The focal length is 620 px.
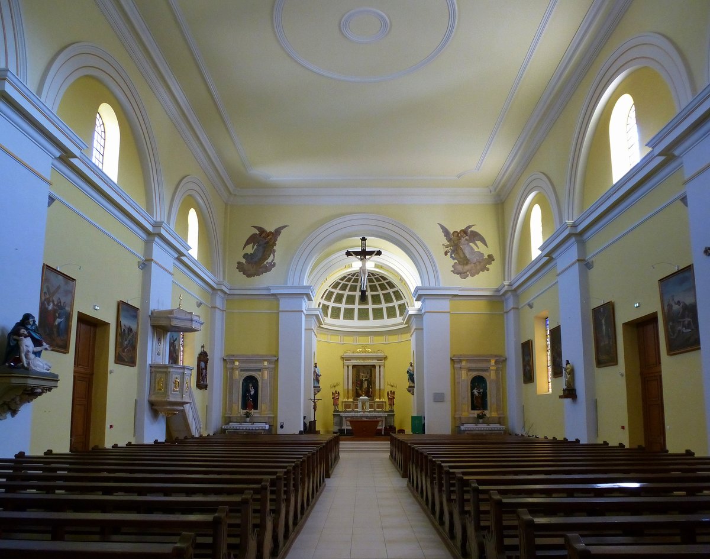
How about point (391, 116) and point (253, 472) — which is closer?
point (253, 472)

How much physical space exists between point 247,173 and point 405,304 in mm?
12949

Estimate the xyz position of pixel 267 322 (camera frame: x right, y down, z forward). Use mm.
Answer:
(-2627, 1291, 18453)

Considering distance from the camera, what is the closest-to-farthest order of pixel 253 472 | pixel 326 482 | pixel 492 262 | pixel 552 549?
pixel 552 549 → pixel 253 472 → pixel 326 482 → pixel 492 262

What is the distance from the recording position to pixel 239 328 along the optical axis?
1844cm

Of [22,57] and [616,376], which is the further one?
[616,376]

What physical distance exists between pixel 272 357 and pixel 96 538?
13.7m

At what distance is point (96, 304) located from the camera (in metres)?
10.1

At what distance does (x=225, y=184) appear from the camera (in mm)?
17906

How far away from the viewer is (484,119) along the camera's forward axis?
47.2 feet

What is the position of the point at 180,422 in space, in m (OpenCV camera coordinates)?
(-3.97, 3.25, 14.02)

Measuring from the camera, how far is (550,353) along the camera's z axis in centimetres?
1454

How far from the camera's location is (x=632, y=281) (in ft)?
32.8

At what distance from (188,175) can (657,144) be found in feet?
33.1

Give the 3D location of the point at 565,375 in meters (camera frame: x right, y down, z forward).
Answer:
(4.20, 1.91, 12.30)

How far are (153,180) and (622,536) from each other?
35.0 ft

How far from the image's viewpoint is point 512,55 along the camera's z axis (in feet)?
38.6

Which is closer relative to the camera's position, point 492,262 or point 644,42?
point 644,42

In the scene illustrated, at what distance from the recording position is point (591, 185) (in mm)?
11969

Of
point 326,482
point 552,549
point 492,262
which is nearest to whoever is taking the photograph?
point 552,549

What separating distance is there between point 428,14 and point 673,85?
422 centimetres

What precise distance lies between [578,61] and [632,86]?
1.65 m

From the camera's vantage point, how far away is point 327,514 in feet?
25.6
